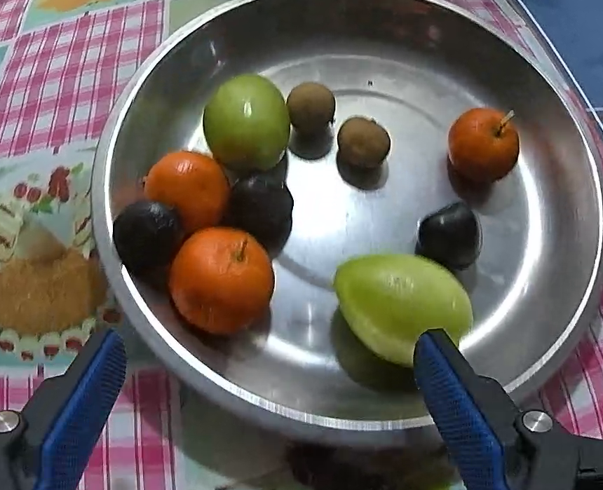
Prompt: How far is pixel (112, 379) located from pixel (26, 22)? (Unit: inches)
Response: It comes to 11.8 in.

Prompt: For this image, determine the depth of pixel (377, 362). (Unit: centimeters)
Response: 16.2 cm, roughly.

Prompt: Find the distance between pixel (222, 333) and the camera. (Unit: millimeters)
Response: Its depth is about 148 mm.

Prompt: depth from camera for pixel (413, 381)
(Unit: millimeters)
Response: Its depth is about 154 mm.

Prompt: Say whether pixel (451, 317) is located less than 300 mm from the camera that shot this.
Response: Yes.

